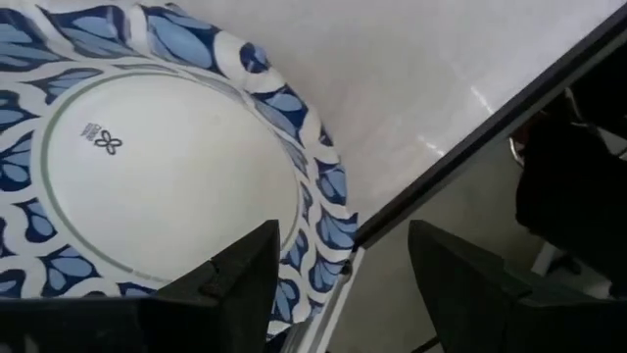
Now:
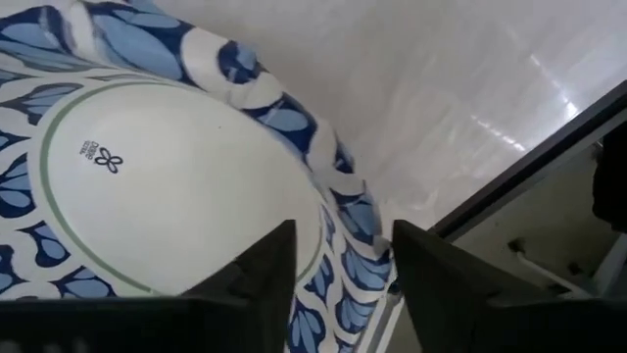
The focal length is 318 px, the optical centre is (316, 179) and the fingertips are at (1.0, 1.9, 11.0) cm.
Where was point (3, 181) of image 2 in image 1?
[7, 155]
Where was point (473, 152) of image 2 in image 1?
[403, 154]
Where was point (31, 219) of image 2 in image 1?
[26, 194]
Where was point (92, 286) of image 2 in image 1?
[76, 264]
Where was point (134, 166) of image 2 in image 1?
[132, 150]
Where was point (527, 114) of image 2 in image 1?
[445, 124]
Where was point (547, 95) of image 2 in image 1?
[467, 104]
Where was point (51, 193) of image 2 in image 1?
[47, 171]
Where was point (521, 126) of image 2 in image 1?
[441, 133]
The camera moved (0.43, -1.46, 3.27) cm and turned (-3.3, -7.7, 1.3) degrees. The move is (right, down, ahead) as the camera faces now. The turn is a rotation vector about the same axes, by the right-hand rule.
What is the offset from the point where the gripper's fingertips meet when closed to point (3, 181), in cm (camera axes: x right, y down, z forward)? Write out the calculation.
In image 1: (7, 155)
Lens distortion: small
Corrected for the turn = (7, 155) rotated by (3.3, 7.7, -1.3) degrees = (79, 146)
Shift in x = 79 - 3 = 76 px
Pixels from centre = 79 - 316 = -237 px
Depth = (focal length * move right - pixels from centre * move ahead) / shift = (318 * 0.43 - (-237) * 3.27) / 76 = (136.74 - (-774.99)) / 76 = 911.73 / 76 = 12.0 cm
Right of the camera = (x - centre x) * depth / focal length = (3 - 316) * 12.0 / 318 = -11.8 cm
Down from the camera = (y - centre y) * depth / focal length = (181 - 179) * 12.0 / 318 = 0.1 cm
From the fingertips = (right, down, depth) - fingertips = (-11.8, 0.1, 12.0) - (1.0, 1.9, 11.0) = (-12.8, -1.8, 1.0) cm
Would closing now pinch that exact spot? no
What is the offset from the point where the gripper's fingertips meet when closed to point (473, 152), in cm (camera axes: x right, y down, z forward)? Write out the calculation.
In image 1: (403, 154)
Lens distortion: small
Corrected for the turn = (403, 154) rotated by (3.3, 7.7, -1.3) degrees = (451, 131)
Shift in x = 451 - 473 = -22 px
Pixels from centre = 451 - 316 = 135 px
Depth = (focal length * move right - pixels from centre * move ahead) / shift = (318 * 0.43 - 135 * 3.27) / (-22) = (136.74 - 441.45) / (-22) = -304.71 / (-22) = 13.9 cm
Right of the camera = (x - centre x) * depth / focal length = (473 - 316) * 13.9 / 318 = 6.9 cm
Down from the camera = (y - centre y) * depth / focal length = (152 - 179) * 13.9 / 318 = -1.2 cm
From the fingertips = (right, down, depth) - fingertips = (6.9, -1.2, 13.9) - (1.0, 1.9, 11.0) = (5.9, -3.1, 2.9) cm
Would closing now pinch that exact spot? no
